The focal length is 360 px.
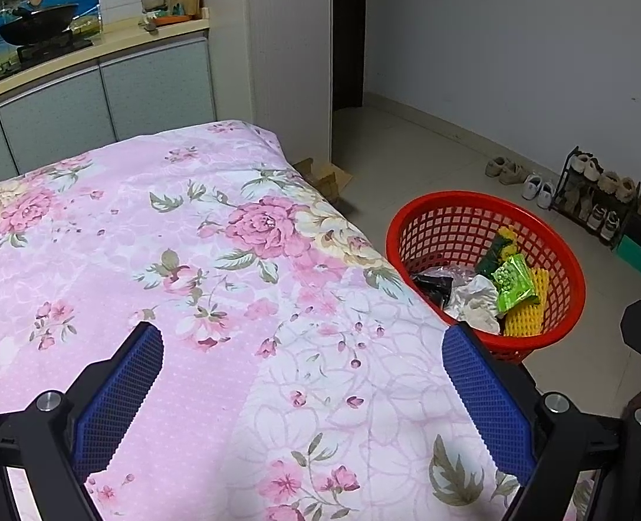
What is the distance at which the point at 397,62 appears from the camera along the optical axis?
2.09 meters

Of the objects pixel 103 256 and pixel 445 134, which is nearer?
pixel 103 256

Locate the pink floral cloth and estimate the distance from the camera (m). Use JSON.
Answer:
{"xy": [124, 262], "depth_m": 0.278}

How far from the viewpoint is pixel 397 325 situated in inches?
9.21

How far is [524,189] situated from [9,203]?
6.273ft

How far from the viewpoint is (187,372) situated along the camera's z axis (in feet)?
0.69

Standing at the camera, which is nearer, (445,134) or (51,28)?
(51,28)

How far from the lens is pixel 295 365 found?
21.6 centimetres

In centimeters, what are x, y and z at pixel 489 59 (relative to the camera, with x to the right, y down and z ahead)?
(94.1, -106.2, 160.7)

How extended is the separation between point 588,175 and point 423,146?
3.137 ft

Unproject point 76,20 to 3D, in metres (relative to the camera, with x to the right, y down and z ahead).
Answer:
(-1.024, -0.994, 1.022)

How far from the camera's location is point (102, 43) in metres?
0.84

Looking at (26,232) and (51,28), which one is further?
(51,28)

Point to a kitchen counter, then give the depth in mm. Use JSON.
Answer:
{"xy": [109, 40], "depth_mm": 878}

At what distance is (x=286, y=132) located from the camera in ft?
3.77

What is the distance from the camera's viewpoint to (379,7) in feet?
6.31

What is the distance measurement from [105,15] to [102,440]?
174.2 centimetres

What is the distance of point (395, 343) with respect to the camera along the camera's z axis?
225 mm

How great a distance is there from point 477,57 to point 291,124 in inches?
50.82
